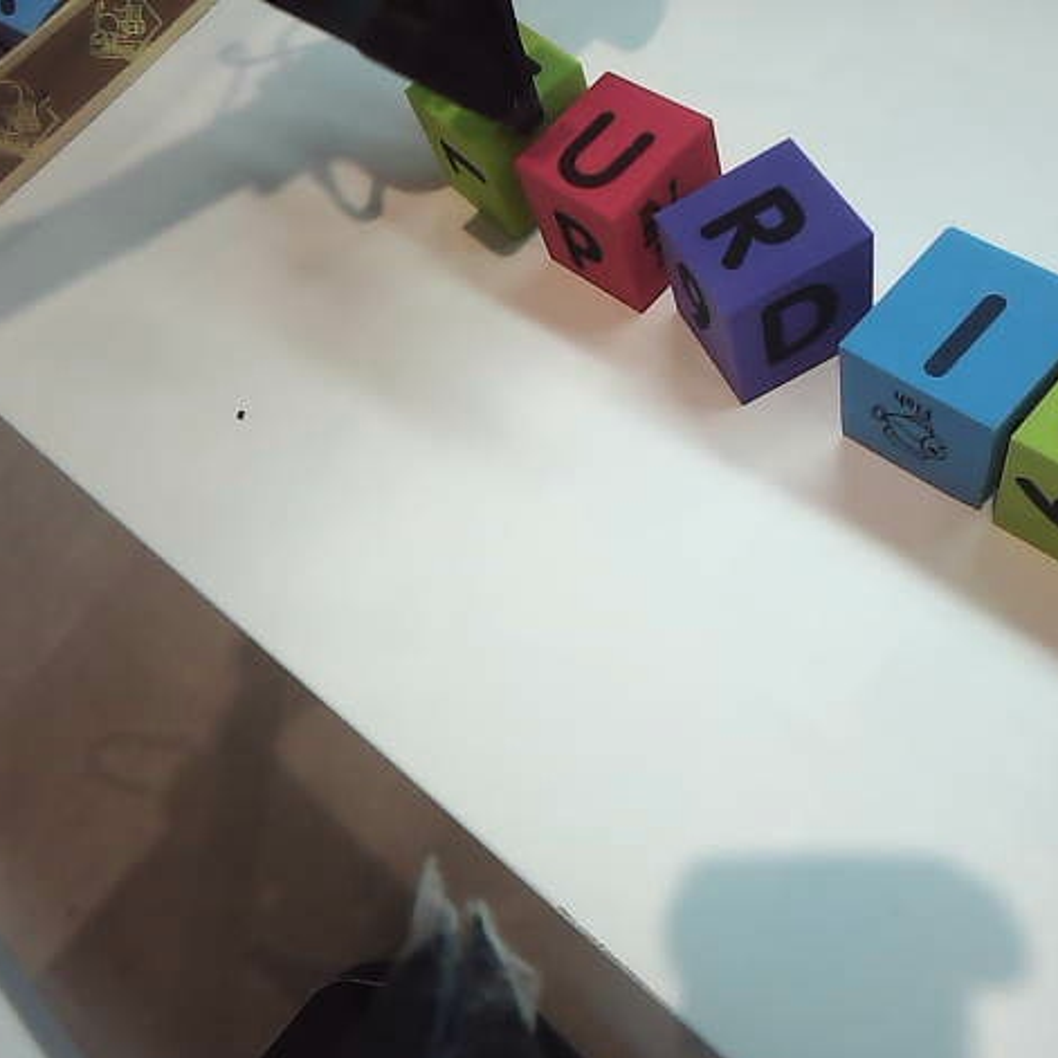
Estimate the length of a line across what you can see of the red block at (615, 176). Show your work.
Real span ~ 6.6 cm
Edges: (570, 265), (656, 95)
Span in the image = sqrt((656 - 570)**2 + (265 - 95)**2) = 191 px
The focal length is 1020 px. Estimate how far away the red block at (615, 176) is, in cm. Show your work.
Distance = focal length * real span / span in the image = 1020 * 6.6 / 191 = 35.2 cm
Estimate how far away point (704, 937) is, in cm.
28.2
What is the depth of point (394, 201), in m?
0.446
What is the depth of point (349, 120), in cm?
47.8
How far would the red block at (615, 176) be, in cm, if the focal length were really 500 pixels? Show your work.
Distance = focal length * real span / span in the image = 500 * 6.6 / 191 = 17.3 cm
